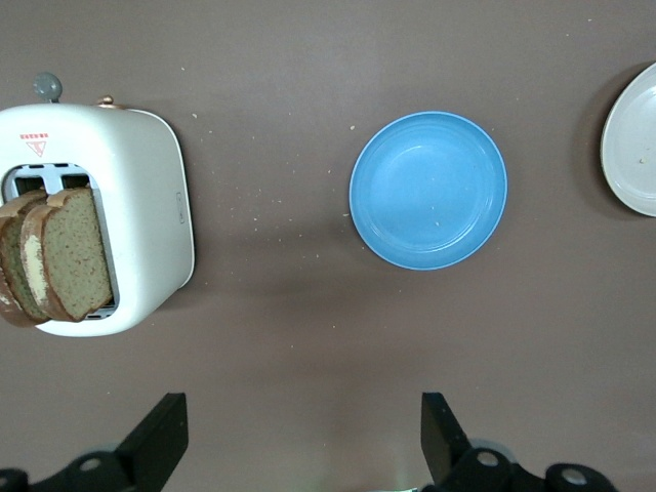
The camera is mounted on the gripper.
**Question:** If a claw at its widest opening fit the blue plate seen at (428, 181) with no room to spare, could it pick up the bread slice seen at (63, 251)?
[A] no
[B] yes
**Answer:** [B]

**Question:** If this image were a map with north pointing up, which of the toaster seen at (117, 151) or the bread slice seen at (63, 251) would lie further north?
[A] the toaster
[B] the bread slice
**Answer:** [A]

**Question:** Pick true or false: the blue plate seen at (428, 181) would be the shorter one if set beside the bread slice seen at (63, 251).
[A] false
[B] true
**Answer:** [A]

